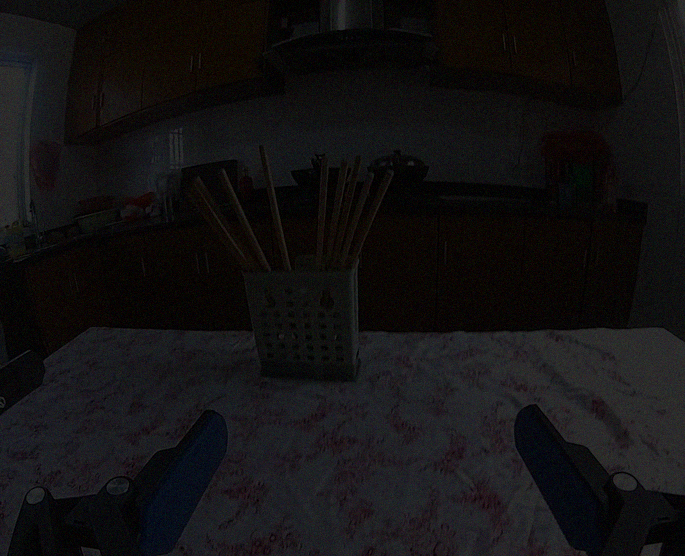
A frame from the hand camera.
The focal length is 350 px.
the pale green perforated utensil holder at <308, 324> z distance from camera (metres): 0.41
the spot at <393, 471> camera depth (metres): 0.26
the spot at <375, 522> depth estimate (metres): 0.21
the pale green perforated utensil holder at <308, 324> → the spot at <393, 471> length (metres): 0.20
